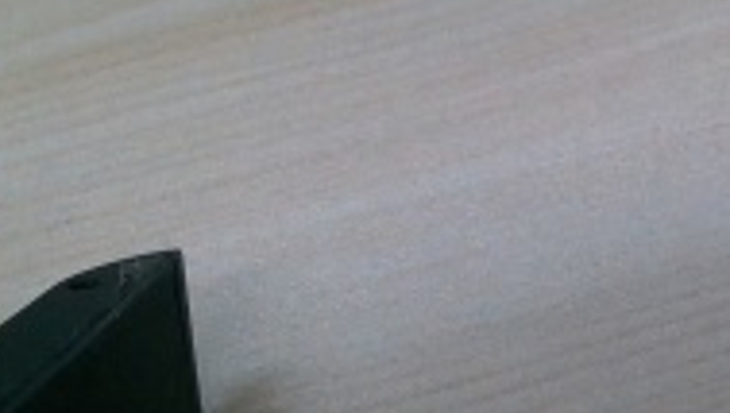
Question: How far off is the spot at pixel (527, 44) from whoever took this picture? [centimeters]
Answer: Roughly 12.1 cm from the viewpoint.

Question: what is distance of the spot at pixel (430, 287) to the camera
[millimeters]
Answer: Depth: 105 mm.

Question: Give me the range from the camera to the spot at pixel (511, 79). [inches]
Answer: I'd estimate 4.7 in.

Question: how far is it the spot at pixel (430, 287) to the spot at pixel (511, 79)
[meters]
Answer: Approximately 0.034 m.

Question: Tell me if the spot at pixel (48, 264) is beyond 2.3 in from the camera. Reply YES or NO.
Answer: YES

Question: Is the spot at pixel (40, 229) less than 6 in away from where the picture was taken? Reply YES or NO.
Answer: YES

